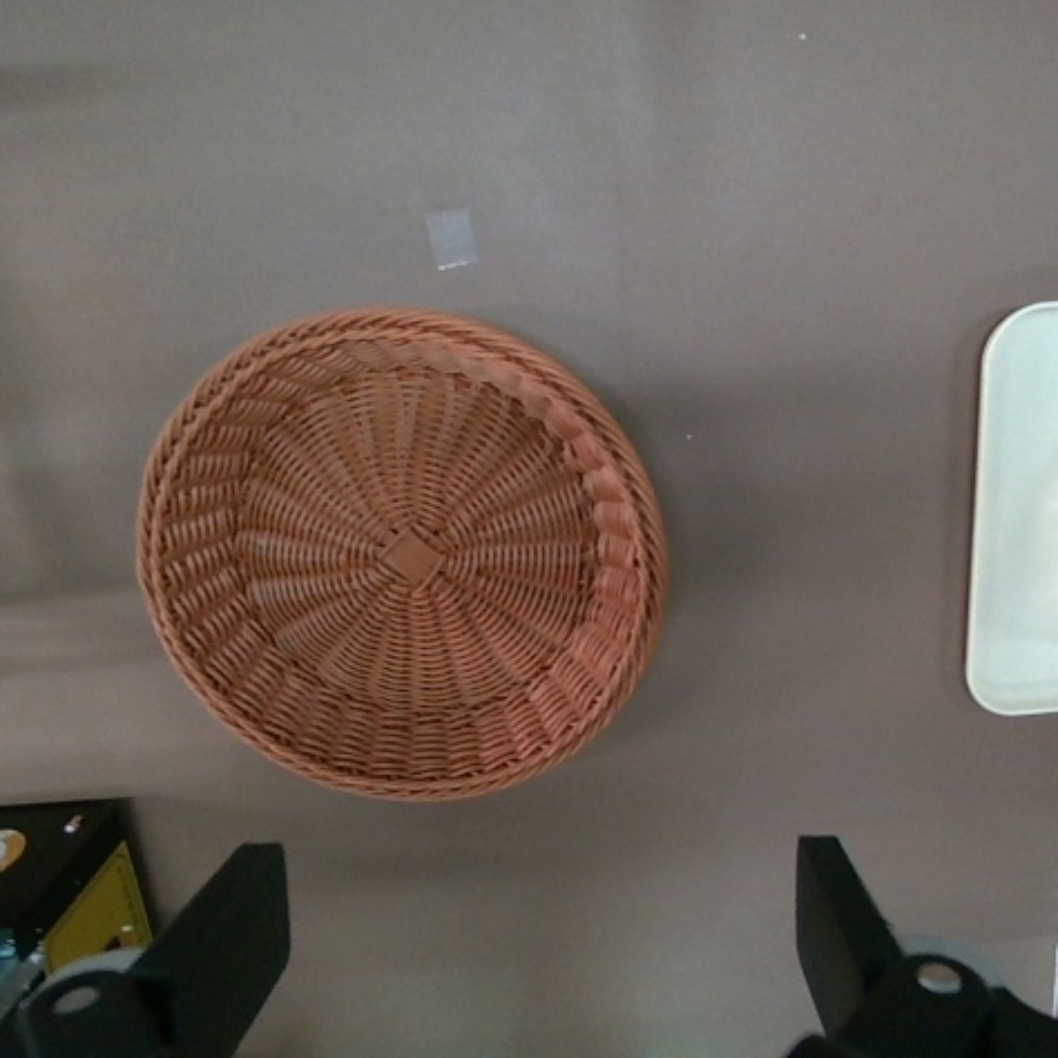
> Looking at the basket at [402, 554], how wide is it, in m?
0.293
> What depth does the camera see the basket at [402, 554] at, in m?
0.524
